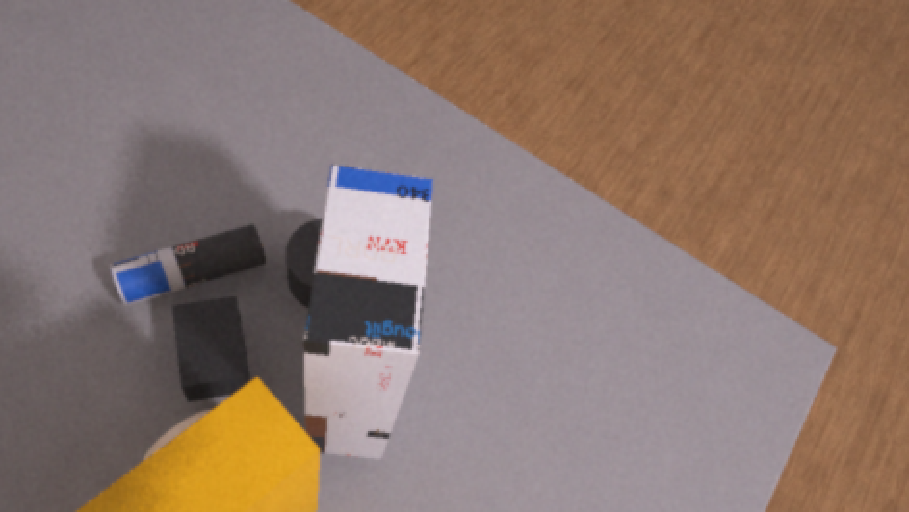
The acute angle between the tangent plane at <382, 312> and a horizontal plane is 0 degrees.
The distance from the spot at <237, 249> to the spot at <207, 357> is 5.8 cm.
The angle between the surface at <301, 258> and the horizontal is 0 degrees.
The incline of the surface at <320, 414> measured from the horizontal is 90 degrees.
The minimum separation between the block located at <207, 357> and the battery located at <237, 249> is 1.4 cm.
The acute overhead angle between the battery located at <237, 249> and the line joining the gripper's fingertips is 23 degrees.
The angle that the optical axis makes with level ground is 59 degrees.
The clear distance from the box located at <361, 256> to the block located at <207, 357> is 2.9 cm.
